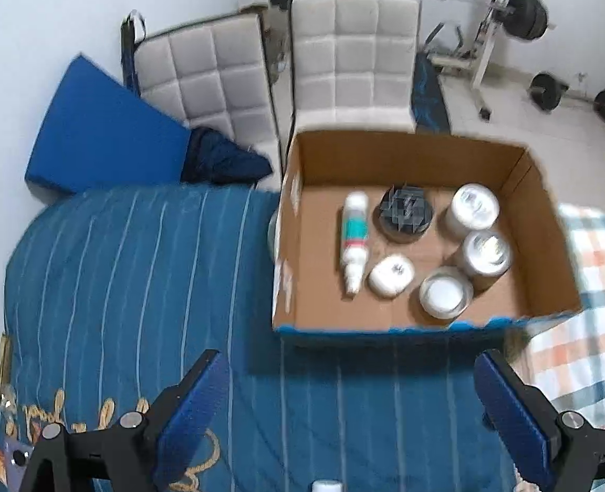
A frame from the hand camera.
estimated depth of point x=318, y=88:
977 millimeters
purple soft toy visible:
No
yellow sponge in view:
No
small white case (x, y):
x=390, y=275
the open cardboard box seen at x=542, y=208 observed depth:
338 millimeters
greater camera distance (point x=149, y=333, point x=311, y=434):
Point x=149, y=333
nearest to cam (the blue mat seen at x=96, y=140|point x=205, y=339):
Point x=205, y=339
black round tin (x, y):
x=404, y=214
